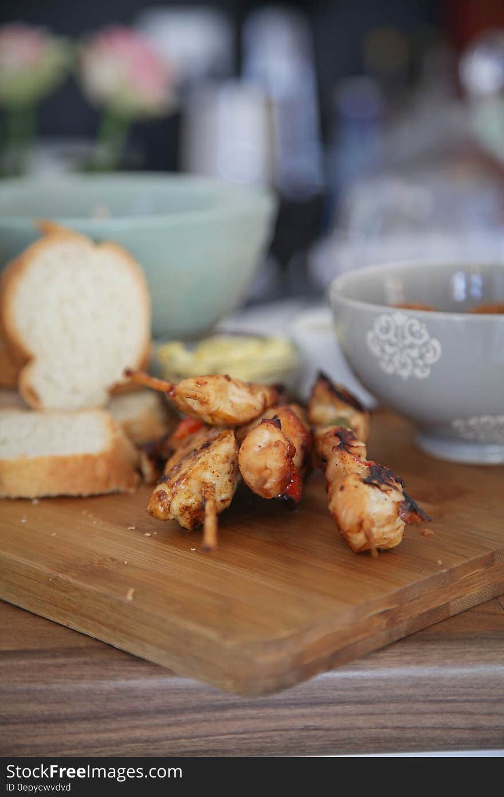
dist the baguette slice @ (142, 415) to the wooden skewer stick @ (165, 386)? My estimate is 116 millimeters.
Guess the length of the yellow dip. Somewhere around 85 millimeters.
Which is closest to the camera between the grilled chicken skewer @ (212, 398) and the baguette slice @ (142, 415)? the grilled chicken skewer
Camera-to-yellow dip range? Around 850 millimeters.
